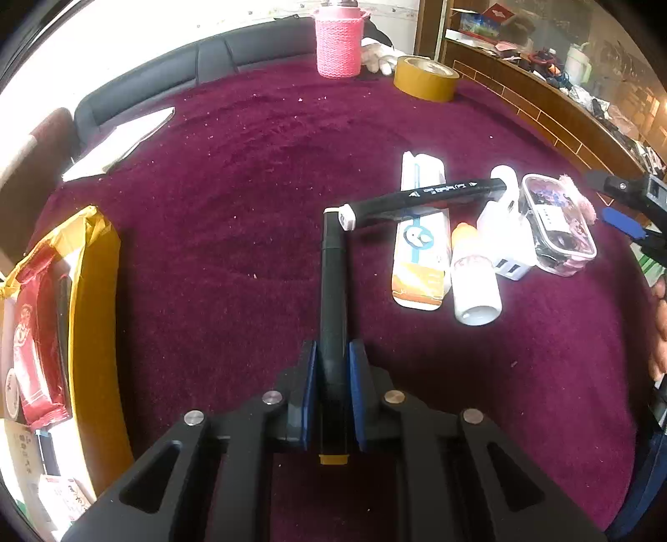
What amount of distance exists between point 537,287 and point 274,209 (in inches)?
8.00

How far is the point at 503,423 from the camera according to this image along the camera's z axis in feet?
0.334

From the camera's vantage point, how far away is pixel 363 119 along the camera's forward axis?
252 mm

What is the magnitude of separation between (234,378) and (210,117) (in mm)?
334

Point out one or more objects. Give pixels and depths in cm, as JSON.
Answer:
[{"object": "yellow end cap", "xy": [333, 459], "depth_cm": 8.9}, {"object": "white-and-orange flat box", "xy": [421, 266], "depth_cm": 13.3}]

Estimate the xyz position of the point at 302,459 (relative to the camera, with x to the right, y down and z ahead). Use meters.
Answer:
(-0.014, 0.084, 0.099)

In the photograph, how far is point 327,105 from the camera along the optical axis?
272 millimetres

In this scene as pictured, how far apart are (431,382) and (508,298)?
81 millimetres

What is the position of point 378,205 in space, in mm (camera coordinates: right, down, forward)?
(26, -42, 137)

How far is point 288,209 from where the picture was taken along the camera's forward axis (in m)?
0.175

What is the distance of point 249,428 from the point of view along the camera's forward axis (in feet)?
0.199

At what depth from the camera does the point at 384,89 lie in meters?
0.313

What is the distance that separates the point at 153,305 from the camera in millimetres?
137

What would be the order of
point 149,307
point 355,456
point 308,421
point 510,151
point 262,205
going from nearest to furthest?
1. point 308,421
2. point 355,456
3. point 149,307
4. point 262,205
5. point 510,151

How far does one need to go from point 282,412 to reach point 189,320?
93 millimetres

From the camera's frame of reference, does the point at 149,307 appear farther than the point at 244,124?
No

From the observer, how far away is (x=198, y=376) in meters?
0.117

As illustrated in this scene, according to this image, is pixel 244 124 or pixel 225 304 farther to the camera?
pixel 244 124
